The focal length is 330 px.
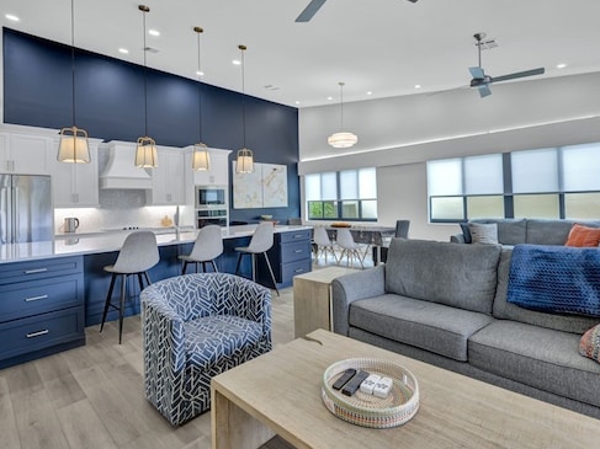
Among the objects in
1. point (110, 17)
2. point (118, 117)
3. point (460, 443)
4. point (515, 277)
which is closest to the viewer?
point (460, 443)

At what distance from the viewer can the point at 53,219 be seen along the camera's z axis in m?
4.65

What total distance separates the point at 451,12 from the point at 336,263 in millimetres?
5032

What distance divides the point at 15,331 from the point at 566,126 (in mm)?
7693

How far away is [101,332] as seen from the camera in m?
3.35

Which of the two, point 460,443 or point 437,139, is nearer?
point 460,443

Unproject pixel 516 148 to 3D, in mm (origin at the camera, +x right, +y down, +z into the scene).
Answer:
(3910, -1391, 5980)

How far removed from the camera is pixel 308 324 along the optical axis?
2935 millimetres

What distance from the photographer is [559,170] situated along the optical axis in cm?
574

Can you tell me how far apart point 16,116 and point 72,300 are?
3364mm

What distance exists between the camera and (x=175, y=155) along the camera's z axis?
20.0 feet

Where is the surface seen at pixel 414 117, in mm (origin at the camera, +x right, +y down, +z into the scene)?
(2494, -2351, 7163)

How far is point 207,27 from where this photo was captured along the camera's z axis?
4.18 meters

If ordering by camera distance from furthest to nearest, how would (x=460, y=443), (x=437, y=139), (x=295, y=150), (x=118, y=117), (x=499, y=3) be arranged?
(x=295, y=150)
(x=437, y=139)
(x=118, y=117)
(x=499, y=3)
(x=460, y=443)

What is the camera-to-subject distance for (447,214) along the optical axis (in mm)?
6993

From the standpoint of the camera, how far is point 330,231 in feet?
22.7

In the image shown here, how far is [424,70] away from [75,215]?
20.0 feet

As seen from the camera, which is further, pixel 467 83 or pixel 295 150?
pixel 295 150

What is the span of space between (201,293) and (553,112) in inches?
255

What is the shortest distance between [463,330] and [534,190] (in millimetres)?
5235

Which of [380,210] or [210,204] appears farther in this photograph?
[380,210]

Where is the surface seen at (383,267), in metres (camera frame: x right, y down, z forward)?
(0.75, 0.38, 2.99)

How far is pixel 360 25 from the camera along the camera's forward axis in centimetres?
392
